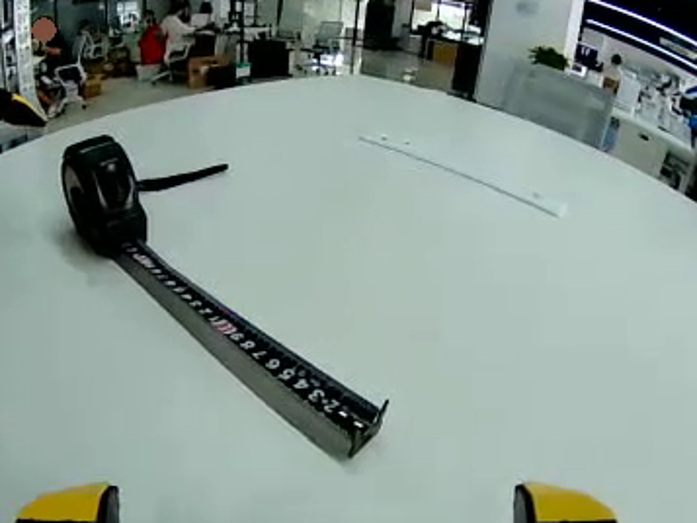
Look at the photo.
- I need to know which of the spot at (166, 512) and the spot at (604, 79) is farther from the camera. Answer in JSON.
- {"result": "spot at (604, 79)"}
- Measured from the camera, is the spot at (239, 16) farther than the dark graduated steel blade seen at (245, 338)? Answer in JSON.
- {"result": true}
- At what distance from the camera does the spot at (619, 123) appear in centimeters? Answer in JSON.
- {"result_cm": 236.5}
- What's the range from the camera to the spot at (656, 299) in centimeters? Answer in JSON.
- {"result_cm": 33.4}
- How far from the camera would you say the spot at (604, 442) is in centimeters? Answer in JSON.
- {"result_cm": 19.3}
